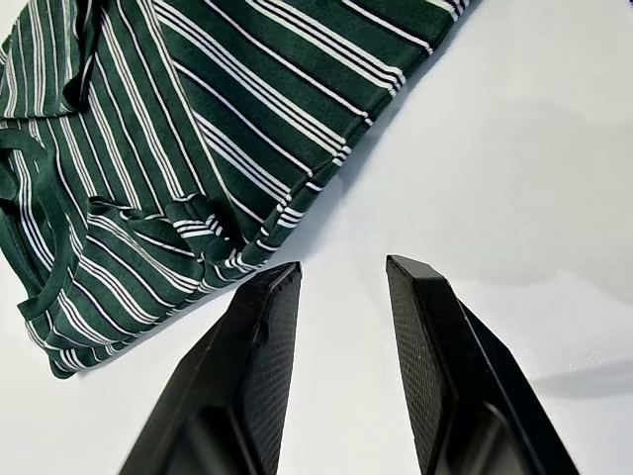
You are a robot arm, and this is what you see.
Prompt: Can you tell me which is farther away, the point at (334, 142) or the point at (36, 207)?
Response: the point at (36, 207)

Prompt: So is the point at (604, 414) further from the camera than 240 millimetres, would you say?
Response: no

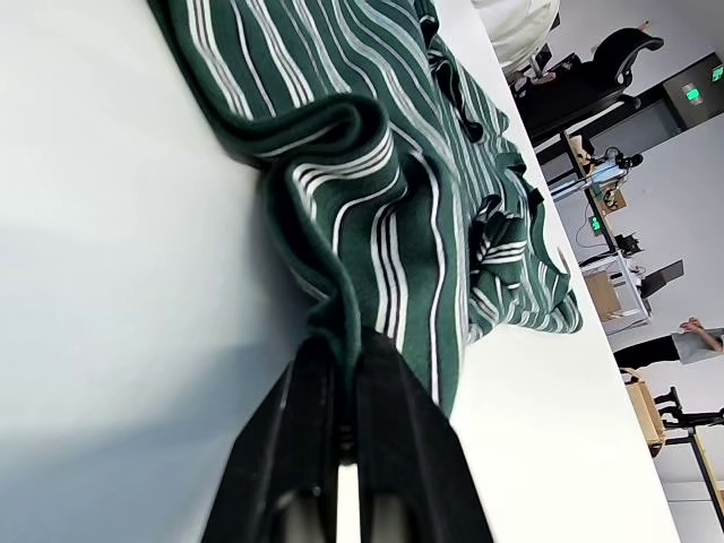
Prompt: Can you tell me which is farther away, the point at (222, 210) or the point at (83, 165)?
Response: the point at (222, 210)

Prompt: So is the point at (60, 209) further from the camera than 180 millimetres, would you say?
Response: no

